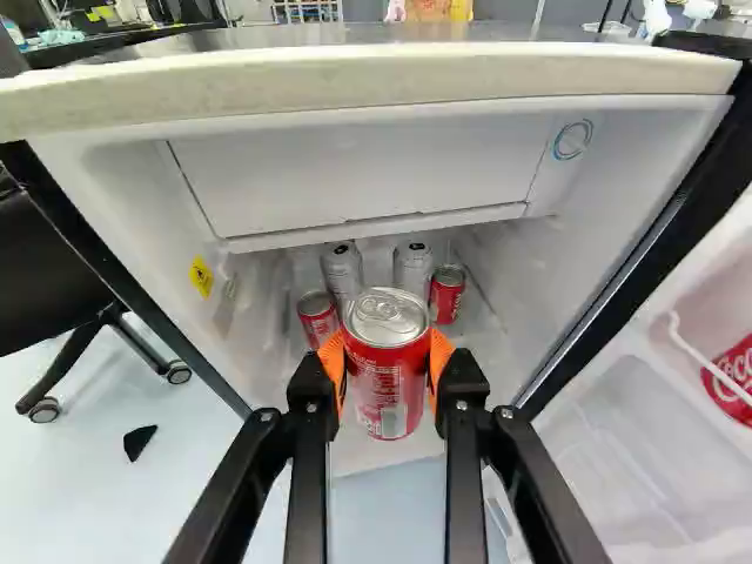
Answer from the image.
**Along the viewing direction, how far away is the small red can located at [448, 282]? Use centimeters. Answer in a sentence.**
The range from the camera to the small red can located at [448, 282] is 45.1 cm.

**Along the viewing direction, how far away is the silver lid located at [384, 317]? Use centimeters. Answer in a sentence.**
The range from the camera to the silver lid located at [384, 317] is 16.7 cm.

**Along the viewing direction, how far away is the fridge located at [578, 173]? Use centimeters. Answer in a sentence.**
The range from the camera to the fridge located at [578, 173] is 29.9 cm.

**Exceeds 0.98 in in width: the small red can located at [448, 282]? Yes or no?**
Yes

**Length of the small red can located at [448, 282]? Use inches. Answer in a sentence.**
The span of the small red can located at [448, 282] along its longest direction is 4.2 in.

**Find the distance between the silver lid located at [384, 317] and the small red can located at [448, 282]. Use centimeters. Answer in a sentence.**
Measured point to point, the silver lid located at [384, 317] and the small red can located at [448, 282] are 30.2 cm apart.

